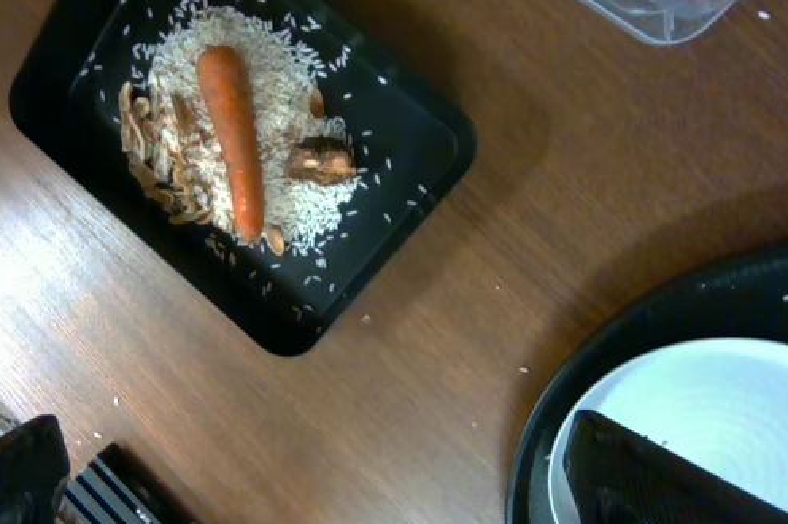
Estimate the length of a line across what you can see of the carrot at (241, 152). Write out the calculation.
Physical size ≈ 11.9 cm
Opposite edges: (215, 47), (261, 232)
Apparent size = √((261 − 215)² + (232 − 47)²) = 191 px
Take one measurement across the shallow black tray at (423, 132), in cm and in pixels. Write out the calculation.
Physical size ≈ 19.4 cm
Opposite edges: (132, 228), (326, 7)
Apparent size = √((326 − 132)² + (228 − 7)²) = 294 px
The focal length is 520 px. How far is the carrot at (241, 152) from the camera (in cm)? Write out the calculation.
Distance from the camera = focal length × physical size / apparent size = 520 × 11.9 / 191 = 32.4 cm
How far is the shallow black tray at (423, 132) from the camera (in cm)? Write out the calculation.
Distance from the camera = focal length × physical size / apparent size = 520 × 19.4 / 294 = 34.3 cm
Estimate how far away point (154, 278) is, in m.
0.390
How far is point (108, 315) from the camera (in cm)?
40.6
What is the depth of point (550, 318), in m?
0.325
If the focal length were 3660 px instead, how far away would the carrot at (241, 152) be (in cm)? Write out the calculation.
Distance from the camera = focal length × physical size / apparent size = 3660 × 11.9 / 191 = 228.0 cm
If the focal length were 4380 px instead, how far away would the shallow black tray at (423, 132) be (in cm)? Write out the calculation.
Distance from the camera = focal length × physical size / apparent size = 4380 × 19.4 / 294 = 289.0 cm
